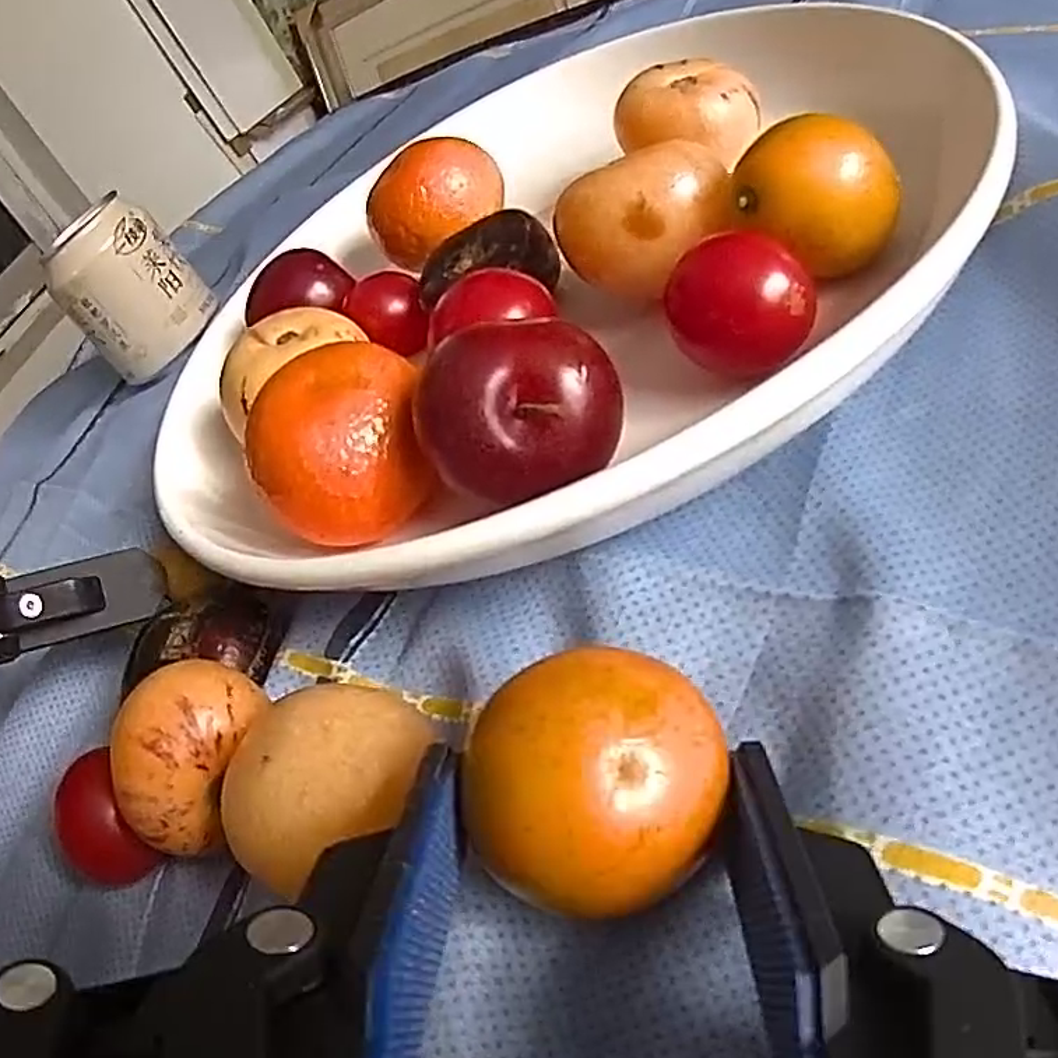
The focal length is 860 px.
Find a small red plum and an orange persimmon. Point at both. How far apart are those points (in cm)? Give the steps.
Small red plum: pixel (92, 821), depth ≈ 16.0 cm
Orange persimmon: pixel (596, 779), depth ≈ 10.6 cm
Offset in the image plane ≈ 11.4 cm
Depth offset = 16.0 − 10.6 = 5.4 cm
Total distance = √(offset in the image plane² + depth offset²) = √(11.4² + 5.4²) = 12.6 cm
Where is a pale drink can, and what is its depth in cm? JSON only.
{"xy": [130, 287], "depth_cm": 35.6}
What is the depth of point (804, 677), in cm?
13.7
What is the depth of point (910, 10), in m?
0.303
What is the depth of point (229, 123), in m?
1.344
